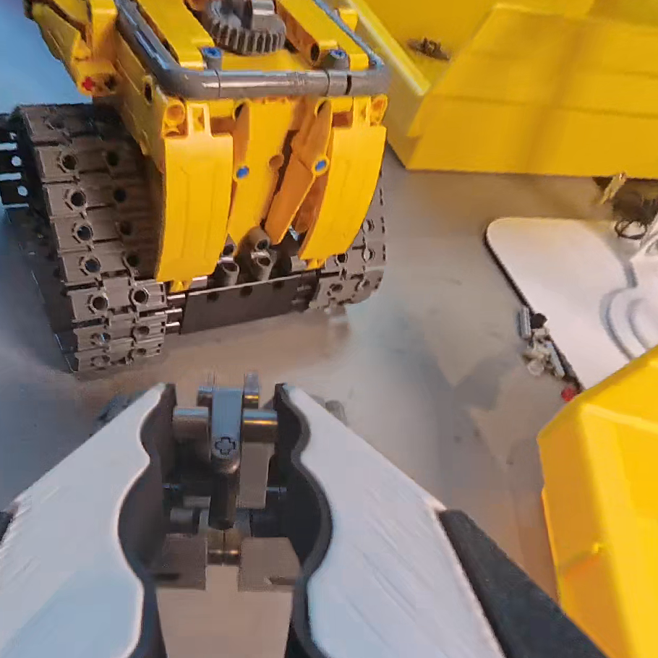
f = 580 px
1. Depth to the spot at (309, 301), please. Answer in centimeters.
28.8 cm
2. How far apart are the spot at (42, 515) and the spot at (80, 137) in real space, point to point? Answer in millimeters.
170 mm
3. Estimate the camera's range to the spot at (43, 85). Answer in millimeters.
372 mm
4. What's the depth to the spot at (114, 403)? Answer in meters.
0.220 m
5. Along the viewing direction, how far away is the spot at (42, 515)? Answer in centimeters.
8.2 cm
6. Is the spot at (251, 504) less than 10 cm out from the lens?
Nope
